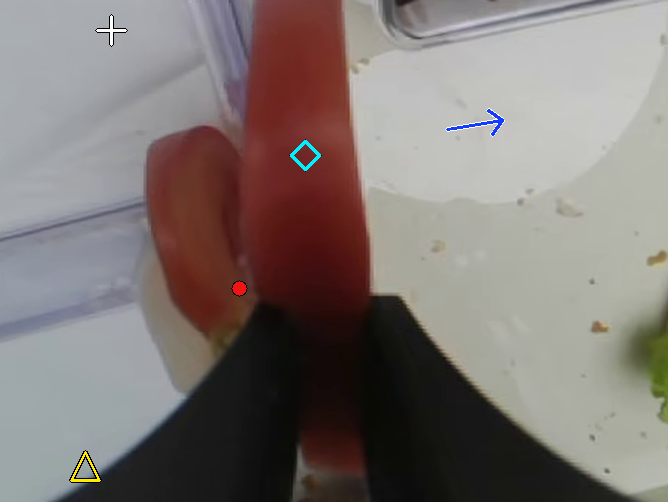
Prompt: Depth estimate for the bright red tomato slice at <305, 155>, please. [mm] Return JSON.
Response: {"value_mm": 96}

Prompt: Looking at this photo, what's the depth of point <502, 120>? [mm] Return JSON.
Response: {"value_mm": 226}

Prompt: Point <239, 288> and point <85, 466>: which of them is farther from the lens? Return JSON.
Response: {"value": "point <85, 466>"}

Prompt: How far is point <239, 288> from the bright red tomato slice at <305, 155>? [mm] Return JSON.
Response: {"value_mm": 93}

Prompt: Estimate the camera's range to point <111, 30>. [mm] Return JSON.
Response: {"value_mm": 203}

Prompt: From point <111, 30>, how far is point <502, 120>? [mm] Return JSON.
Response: {"value_mm": 120}

